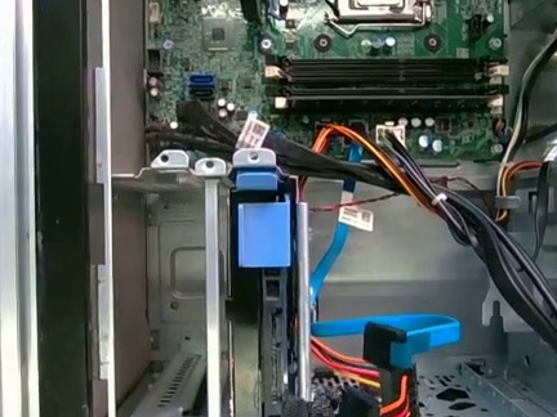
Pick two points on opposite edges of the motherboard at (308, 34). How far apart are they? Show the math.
Physical span ≈ 24.3 cm
Opposite edges: (147, 34), (504, 34)
Span in the image = 504 - 147 = 357 px
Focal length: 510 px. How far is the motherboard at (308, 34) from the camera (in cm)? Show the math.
Depth = focal length · physical span / span in the image = 510 · 24.3 / 357 = 34.7 cm
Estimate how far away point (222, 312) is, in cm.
21.3
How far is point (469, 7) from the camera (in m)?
0.346
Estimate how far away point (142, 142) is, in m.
0.335
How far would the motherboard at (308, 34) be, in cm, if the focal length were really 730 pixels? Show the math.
Depth = focal length · physical span / span in the image = 730 · 24.3 / 357 = 49.7 cm
